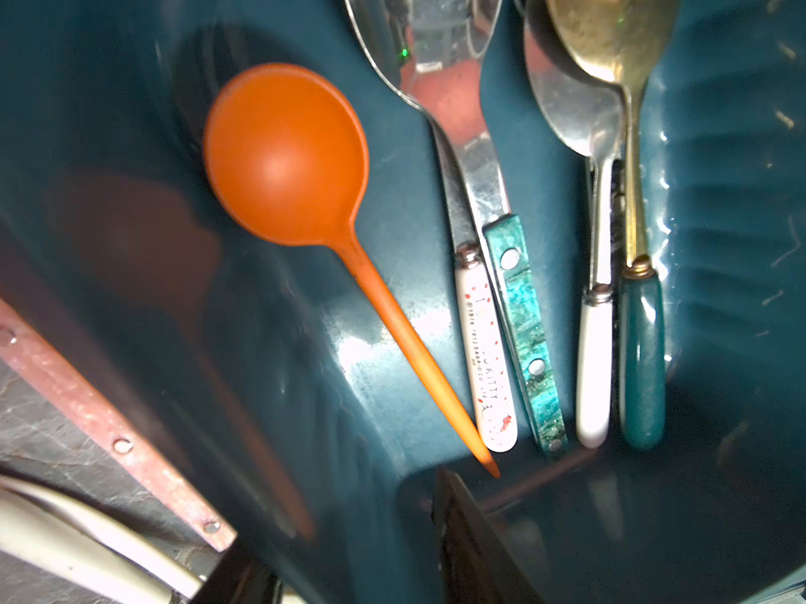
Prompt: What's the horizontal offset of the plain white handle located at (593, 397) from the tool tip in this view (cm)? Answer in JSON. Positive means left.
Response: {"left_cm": -9.2}

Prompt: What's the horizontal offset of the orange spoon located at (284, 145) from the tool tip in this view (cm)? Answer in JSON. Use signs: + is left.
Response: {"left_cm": 2.0}

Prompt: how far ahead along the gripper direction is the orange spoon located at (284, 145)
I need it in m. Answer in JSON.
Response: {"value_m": 0.029}

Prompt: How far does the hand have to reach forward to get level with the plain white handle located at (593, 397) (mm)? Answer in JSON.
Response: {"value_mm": 44}

